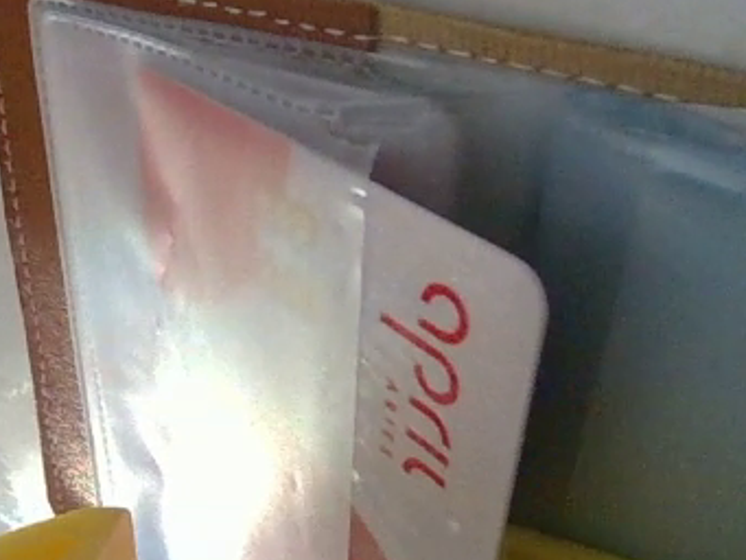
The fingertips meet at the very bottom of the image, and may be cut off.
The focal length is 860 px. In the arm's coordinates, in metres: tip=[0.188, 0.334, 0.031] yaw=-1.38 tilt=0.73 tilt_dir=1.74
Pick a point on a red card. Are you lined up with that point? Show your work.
Red card: pixel (443, 377)
Where the gripper would land if lowered vertically: (294, 542)
Gap right in the image ≈ 0.017 m
Gap up in the image ≈ 0.031 m
Image right, in the arm's axes = (cos(yaw), sin(yaw)) = (cos(-1.38), sin(-1.38)) = (0.190, -0.982)
Image up, in the arm's axes = (-sin(yaw), cos(yaw)) = (0.982, 0.190)
Move = gap right × image right + gap up × image up = 0.017 × (0.190, -0.982) + 0.031 × (0.982, 0.190) = (0.034, -0.011) m
Goal = tip + move = (0.188, 0.334) + (0.034, -0.011) = (0.222, 0.323) m
Distance to move = √(0.034² + (-0.011)²) = 0.036 m
Lined up (within 0.02 m)? 0.036 ≥ 0.02, so no
